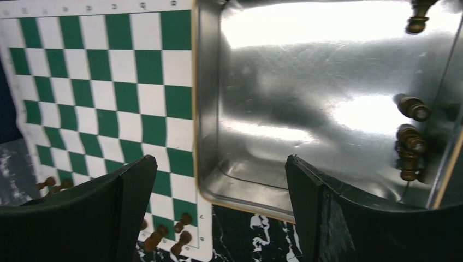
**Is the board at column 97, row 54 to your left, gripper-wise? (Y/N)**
Y

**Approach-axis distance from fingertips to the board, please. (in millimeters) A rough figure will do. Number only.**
174

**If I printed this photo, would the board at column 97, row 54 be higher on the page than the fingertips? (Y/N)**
Y

